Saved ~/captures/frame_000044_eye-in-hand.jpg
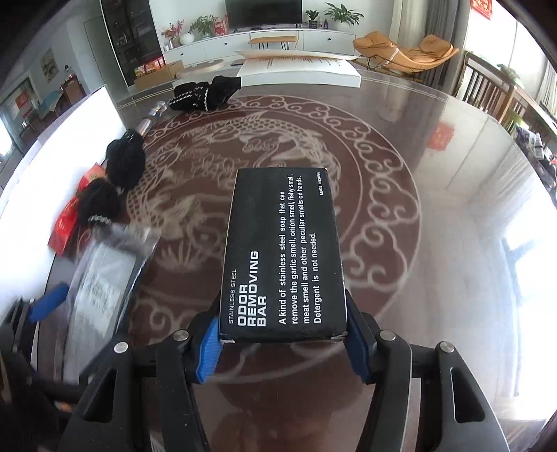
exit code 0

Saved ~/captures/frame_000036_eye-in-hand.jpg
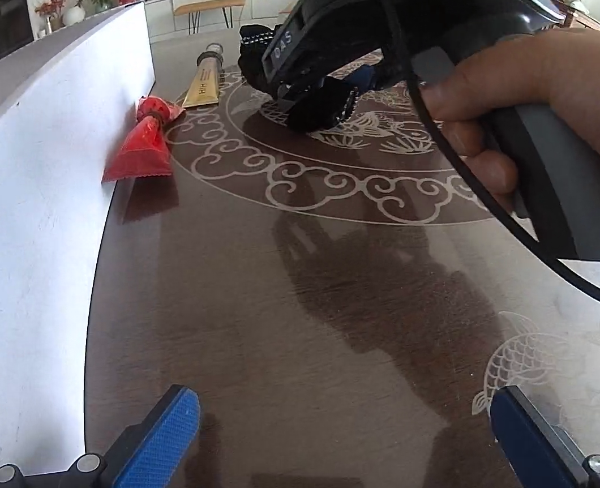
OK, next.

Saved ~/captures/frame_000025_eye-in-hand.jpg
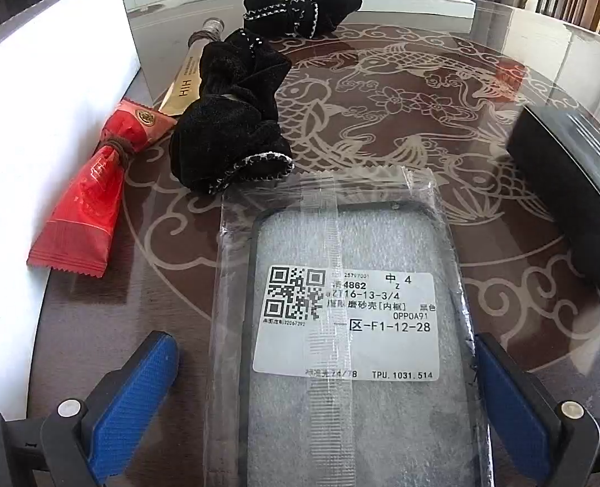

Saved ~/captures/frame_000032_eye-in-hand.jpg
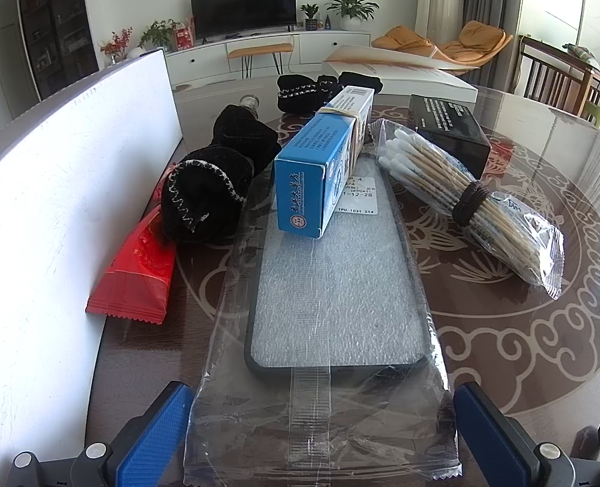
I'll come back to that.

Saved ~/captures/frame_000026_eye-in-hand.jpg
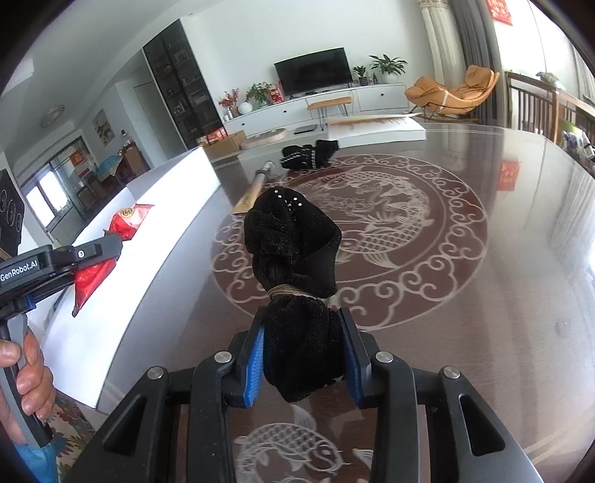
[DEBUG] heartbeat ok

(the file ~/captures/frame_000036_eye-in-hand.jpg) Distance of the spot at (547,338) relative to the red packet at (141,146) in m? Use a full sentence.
Measured in 3D, the distance from the red packet at (141,146) to the spot at (547,338) is 0.251 m.
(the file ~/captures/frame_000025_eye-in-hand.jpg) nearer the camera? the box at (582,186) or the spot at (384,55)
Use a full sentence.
Out of the box at (582,186) and the spot at (384,55), closest to the camera is the box at (582,186).
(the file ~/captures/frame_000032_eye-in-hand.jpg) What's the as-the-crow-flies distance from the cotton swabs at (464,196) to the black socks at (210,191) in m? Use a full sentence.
The distance from the cotton swabs at (464,196) to the black socks at (210,191) is 0.130 m.
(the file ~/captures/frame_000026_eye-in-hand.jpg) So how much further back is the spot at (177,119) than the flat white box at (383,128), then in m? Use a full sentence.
Subtracting the depth of the flat white box at (383,128) from that of the spot at (177,119) gives 2.277 m.
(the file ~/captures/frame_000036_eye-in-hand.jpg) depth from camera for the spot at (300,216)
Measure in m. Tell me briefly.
The scene depth at the spot at (300,216) is 0.186 m.
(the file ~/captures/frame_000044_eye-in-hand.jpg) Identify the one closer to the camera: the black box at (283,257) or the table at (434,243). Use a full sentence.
From the camera's viewpoint, the closer of the black box at (283,257) and the table at (434,243) is the black box.
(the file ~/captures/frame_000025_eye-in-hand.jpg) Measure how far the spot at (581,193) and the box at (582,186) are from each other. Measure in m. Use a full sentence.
Measured point to point, the spot at (581,193) and the box at (582,186) are 0.003 m apart.
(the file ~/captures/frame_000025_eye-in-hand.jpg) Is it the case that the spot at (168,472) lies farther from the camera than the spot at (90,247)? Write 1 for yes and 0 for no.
0
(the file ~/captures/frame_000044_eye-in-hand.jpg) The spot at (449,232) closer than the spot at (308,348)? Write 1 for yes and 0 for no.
0
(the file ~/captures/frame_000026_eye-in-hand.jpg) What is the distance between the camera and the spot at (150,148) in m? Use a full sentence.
Looking through the camera, the spot at (150,148) is about 3.326 m away.
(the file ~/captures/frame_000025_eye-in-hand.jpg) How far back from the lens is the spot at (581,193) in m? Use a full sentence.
From the lens, the spot at (581,193) is about 0.114 m away.
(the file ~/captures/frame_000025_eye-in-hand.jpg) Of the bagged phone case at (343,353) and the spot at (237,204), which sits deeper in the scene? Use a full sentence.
Looking at the bagged phone case at (343,353) and the spot at (237,204), the one further back is the spot at (237,204).
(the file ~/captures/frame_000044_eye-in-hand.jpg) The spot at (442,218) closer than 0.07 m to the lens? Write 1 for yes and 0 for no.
0
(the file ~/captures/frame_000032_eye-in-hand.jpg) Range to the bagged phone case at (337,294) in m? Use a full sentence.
The range from the camera to the bagged phone case at (337,294) is 0.125 m.
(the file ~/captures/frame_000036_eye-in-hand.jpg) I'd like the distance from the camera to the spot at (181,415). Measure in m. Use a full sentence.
The spot at (181,415) appears at a camera distance of 0.096 m.
